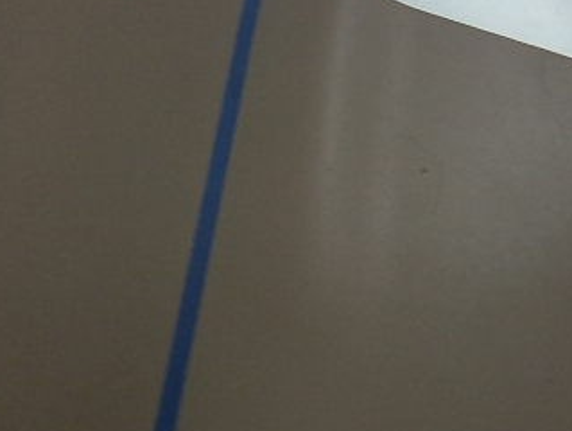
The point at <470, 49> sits 21.0 in from the camera.
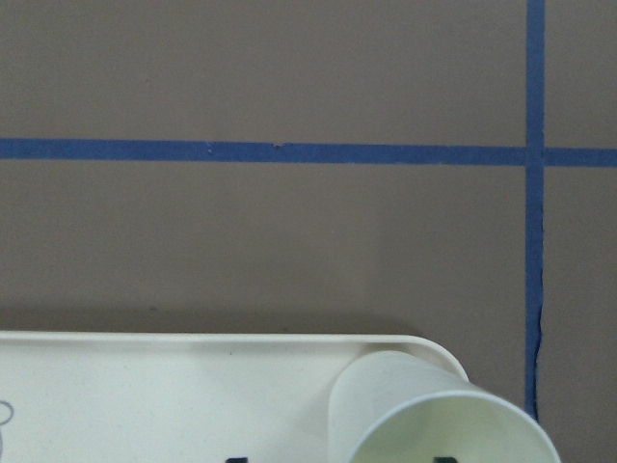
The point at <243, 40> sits 8.6 in from the camera.
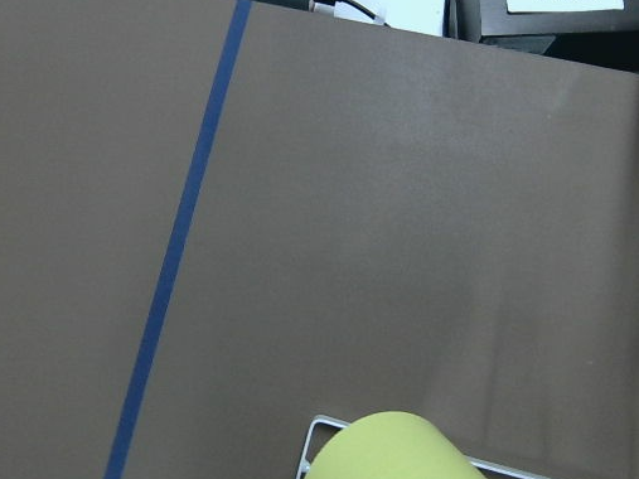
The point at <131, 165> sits 14.1 in from the camera.
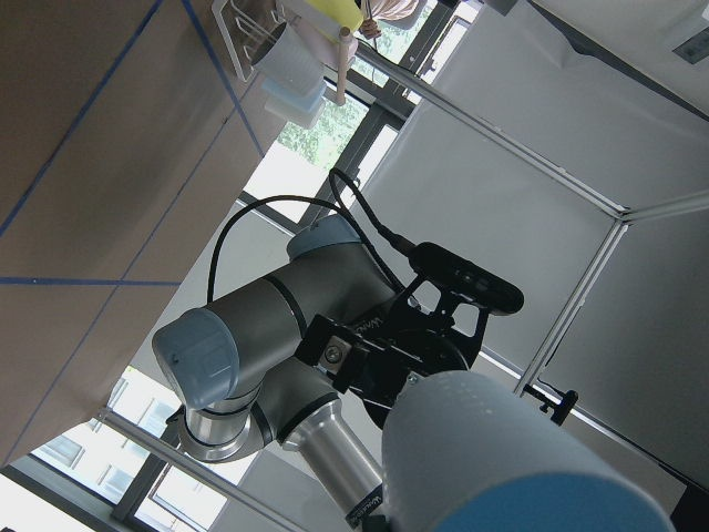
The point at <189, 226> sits 44.9 in from the camera.
